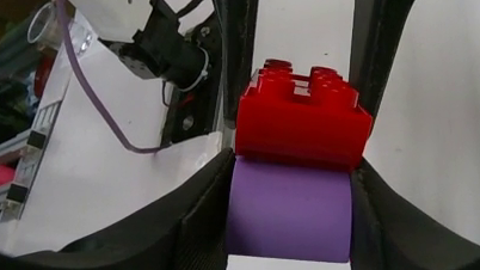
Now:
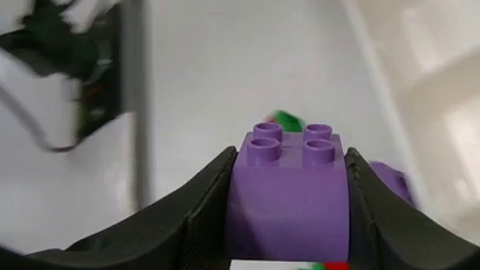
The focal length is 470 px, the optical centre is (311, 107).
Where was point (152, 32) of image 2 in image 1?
[254, 57]
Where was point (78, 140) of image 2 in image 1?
[162, 148]
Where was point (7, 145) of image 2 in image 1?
[94, 128]
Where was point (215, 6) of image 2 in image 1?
[326, 48]
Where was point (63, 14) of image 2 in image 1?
[173, 26]
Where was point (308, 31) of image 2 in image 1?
[426, 108]
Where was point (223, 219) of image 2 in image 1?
on the gripper
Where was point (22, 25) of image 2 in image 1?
[134, 36]
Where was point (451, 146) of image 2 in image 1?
out of view
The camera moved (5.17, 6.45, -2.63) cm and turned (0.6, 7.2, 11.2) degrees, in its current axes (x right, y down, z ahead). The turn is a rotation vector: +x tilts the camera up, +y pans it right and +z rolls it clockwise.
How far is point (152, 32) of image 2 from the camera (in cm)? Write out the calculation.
Match in image 1: (254, 57)
Lens distortion: small
Without the rotation = (254, 57) rotated by (-0.6, -7.2, -11.2) degrees = (185, 79)
Shift in y = 79 - 32 = 47 px
Pixels from centre = 79 - 107 = -28 px
Depth = (focal length * move down - pixels from centre * move ahead) / shift = (470 * 6.45 - (-28) * (-2.63)) / 47 = (3031.5 - 73.64) / 47 = 2957.86 / 47 = 62.9 cm
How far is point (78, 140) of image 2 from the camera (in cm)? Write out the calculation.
Match in image 1: (162, 148)
Lens distortion: small
Without the rotation = (162, 148) rotated by (-0.6, -7.2, -11.2) degrees = (106, 191)
Shift in y = 191 - 140 = 51 px
Pixels from centre = 191 - 107 = 84 px
Depth = (focal length * move down - pixels from centre * move ahead) / shift = (470 * 6.45 - 84 * (-2.63)) / 51 = (3031.5 - (-220.92)) / 51 = 3252.42 / 51 = 63.8 cm
